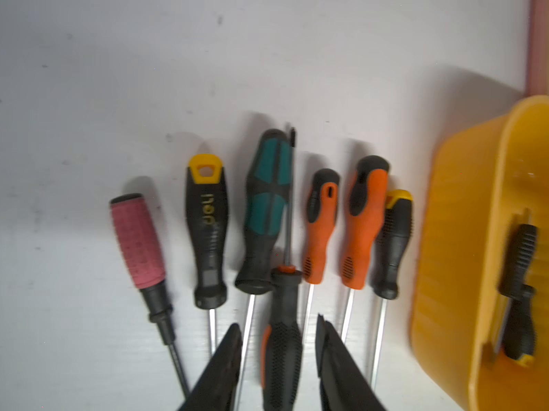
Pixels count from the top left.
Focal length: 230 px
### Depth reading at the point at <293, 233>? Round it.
0.19 m

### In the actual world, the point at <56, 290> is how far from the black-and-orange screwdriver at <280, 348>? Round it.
0.15 m

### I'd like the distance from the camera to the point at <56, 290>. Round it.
0.15 m

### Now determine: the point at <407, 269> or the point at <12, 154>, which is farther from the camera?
The point at <407, 269>

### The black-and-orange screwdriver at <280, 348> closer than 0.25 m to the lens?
Yes

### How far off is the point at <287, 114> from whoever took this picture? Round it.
0.18 m

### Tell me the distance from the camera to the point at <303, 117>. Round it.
0.19 m

